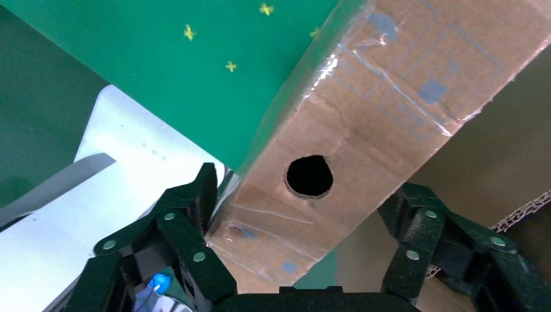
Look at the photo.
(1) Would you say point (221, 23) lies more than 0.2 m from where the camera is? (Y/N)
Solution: Y
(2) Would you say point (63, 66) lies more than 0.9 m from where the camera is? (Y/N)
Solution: N
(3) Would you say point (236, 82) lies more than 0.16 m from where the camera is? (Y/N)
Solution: Y
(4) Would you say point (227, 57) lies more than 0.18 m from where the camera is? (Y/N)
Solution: Y
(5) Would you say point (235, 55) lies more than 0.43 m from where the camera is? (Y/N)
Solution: N
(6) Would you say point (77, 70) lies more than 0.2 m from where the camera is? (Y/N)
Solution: Y
